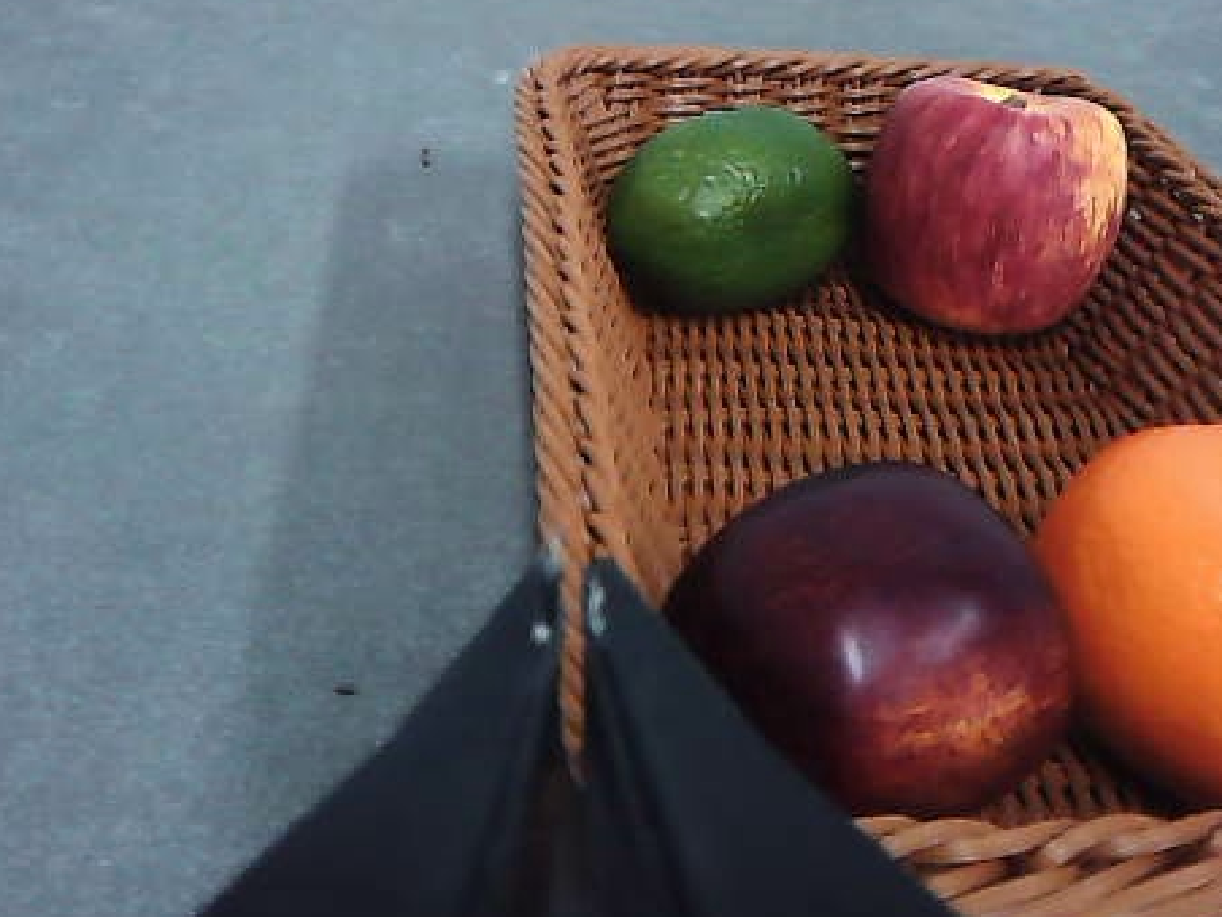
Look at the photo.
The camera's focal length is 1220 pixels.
A gripper closing on the red-yellow apple at [996, 185] needs an opening of about 6.8 cm.
A grasp on the green fruit at [731, 209] requires a jaw opening of about 7.2 cm.
The direct distance between the red-yellow apple at [996, 185] and the green fruit at [731, 209] works out to 7.0 cm.
